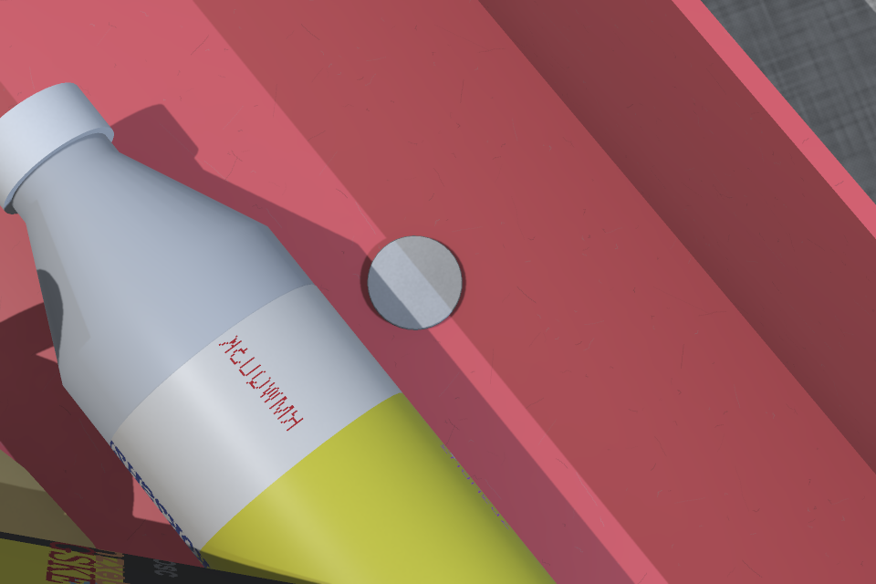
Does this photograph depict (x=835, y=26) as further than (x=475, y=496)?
Yes

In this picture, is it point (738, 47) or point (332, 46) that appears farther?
point (332, 46)

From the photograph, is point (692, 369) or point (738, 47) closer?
point (738, 47)

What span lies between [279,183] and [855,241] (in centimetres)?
15.8

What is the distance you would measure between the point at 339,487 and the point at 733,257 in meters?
0.10

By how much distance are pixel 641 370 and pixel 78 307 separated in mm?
133

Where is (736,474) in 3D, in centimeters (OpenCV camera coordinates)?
(7.0, 4.3, 43.7)

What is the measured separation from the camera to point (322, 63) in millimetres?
451

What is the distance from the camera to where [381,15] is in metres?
0.45

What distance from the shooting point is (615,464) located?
0.44 meters

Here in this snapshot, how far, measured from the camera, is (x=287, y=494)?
0.38 meters

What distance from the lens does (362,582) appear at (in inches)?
14.79

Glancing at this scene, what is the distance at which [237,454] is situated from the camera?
380 millimetres

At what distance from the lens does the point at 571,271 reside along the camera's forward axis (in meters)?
0.44

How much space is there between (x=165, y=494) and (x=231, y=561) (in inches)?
0.80

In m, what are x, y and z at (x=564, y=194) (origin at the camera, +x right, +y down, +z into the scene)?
(0.030, -0.023, 0.446)

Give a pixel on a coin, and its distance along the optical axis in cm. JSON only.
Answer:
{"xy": [414, 282], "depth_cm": 44.1}

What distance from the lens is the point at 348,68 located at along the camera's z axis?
45.1 cm
